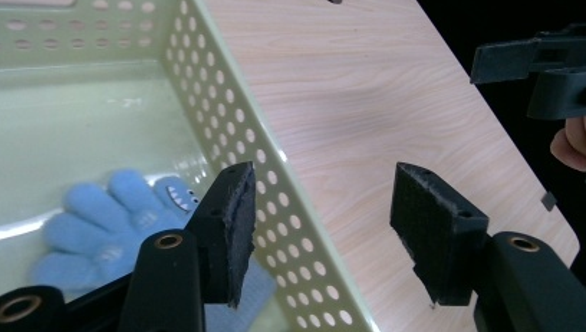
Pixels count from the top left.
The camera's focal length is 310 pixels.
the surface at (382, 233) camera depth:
30.7 centimetres
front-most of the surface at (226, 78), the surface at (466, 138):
the surface at (226, 78)
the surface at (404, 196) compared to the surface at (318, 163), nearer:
the surface at (404, 196)
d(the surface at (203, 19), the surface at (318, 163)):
16.1 centimetres
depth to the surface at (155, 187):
21.1 centimetres
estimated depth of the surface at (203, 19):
20.4 centimetres
